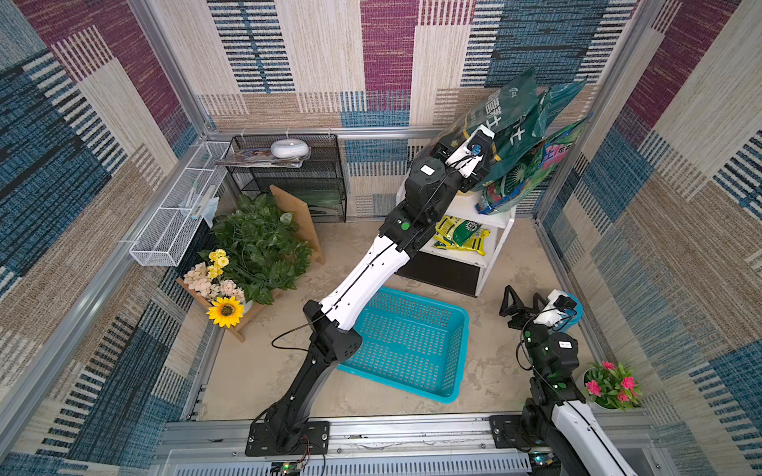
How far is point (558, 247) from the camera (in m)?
1.164
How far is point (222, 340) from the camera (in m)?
0.924
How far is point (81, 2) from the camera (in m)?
0.574
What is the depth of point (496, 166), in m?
0.637
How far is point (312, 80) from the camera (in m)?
0.841
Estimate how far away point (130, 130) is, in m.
0.678
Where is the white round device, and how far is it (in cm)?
(288, 148), 87.8 cm
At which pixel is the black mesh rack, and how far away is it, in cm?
(320, 182), 112.9 cm
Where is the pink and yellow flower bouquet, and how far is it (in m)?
(204, 278), 0.757 m
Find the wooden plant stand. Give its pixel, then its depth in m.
(239, 330), 0.864 m
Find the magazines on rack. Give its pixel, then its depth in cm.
(258, 156), 92.7 cm
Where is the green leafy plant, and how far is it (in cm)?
(254, 237), 83.8 cm
